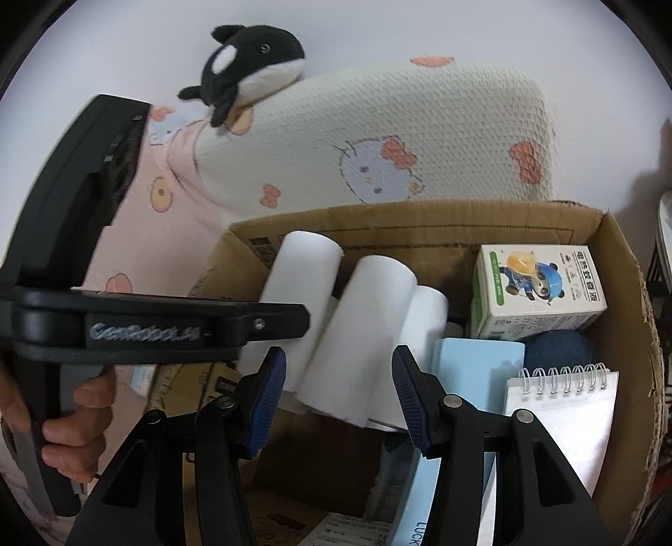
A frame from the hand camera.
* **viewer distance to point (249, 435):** 66 mm
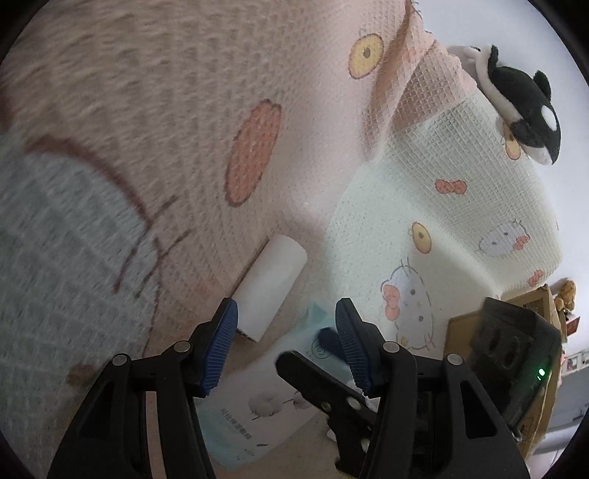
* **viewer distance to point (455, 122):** 217 mm
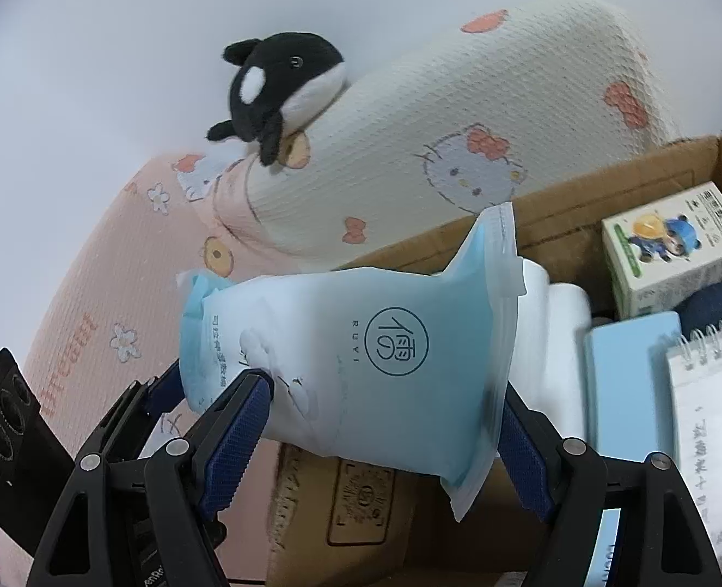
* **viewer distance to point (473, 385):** 105 mm
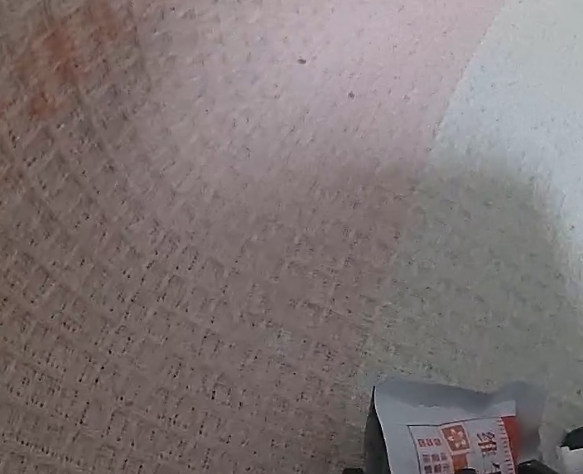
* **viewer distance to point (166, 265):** 149 mm
